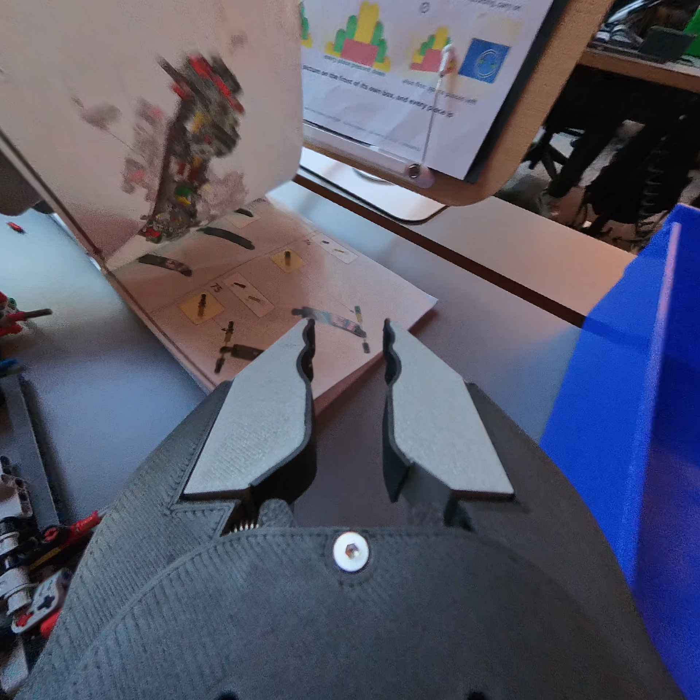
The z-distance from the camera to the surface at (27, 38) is 12.7 cm.
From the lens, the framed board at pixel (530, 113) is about 23.4 cm away.
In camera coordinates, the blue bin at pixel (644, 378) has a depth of 11.9 cm.
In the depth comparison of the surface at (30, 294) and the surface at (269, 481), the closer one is the surface at (269, 481).
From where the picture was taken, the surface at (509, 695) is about 3.7 cm away.
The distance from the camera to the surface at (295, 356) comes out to 10.5 cm.
